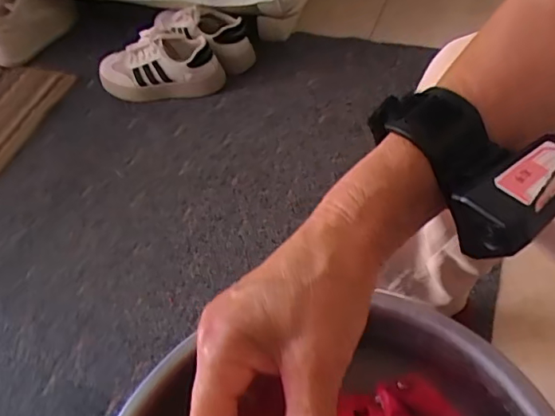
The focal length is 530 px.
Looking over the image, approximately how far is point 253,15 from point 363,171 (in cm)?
96.1

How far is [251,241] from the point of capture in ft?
2.840

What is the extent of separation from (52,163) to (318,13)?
0.663 metres

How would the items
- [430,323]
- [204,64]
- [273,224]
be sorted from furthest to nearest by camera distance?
1. [204,64]
2. [273,224]
3. [430,323]

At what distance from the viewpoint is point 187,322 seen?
0.782m

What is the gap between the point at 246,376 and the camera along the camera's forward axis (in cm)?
22.3

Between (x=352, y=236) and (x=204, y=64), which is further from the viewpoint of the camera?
(x=204, y=64)

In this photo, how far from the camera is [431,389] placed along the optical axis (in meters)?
0.467

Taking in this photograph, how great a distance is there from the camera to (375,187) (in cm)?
24.2

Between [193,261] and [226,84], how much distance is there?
1.440 ft

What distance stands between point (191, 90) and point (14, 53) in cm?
55.3

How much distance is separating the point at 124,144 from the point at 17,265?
0.298 meters

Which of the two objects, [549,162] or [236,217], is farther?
[236,217]

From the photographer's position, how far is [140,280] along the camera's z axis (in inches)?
32.83

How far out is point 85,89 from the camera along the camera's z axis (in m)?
1.134

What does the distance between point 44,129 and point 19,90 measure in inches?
8.68

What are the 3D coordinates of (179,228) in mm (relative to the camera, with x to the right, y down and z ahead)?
(-169, 35, 910)

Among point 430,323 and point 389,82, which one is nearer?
point 430,323

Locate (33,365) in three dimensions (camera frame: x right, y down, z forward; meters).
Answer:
(-0.351, 0.227, 0.765)

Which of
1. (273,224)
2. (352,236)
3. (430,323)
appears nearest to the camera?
(352,236)

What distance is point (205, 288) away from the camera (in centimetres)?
81.1

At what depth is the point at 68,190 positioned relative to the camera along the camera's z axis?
0.995m

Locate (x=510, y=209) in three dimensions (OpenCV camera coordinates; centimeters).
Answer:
(10.2, 0.1, 23.2)
